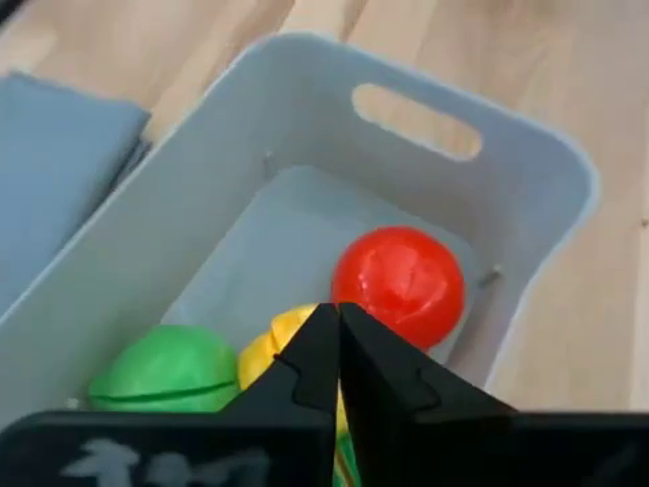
Measure the point at x=195, y=172 to the point at x=617, y=207, straight line. (Unit: inches) Just the number.
8.7
please estimate depth for the point at x=617, y=207
(Unit: inches) Just the number.
9.7
Hey, which is nearer the camera, the point at x=402, y=200 or the point at x=195, y=172?
point at x=195, y=172
Give an estimate of the distance between the point at x=319, y=223 and the point at x=617, y=259. (Unit: inches) Just the number.
6.0
What's the distance to the point at x=98, y=153 from the camera position in inches? Just the number.
8.9
Along the viewing direction, how far away is the point at x=319, y=223 in inches? Just the number.
9.1
From the camera's point of view, is the point at x=617, y=259 or the point at x=383, y=369 farther away?
point at x=617, y=259
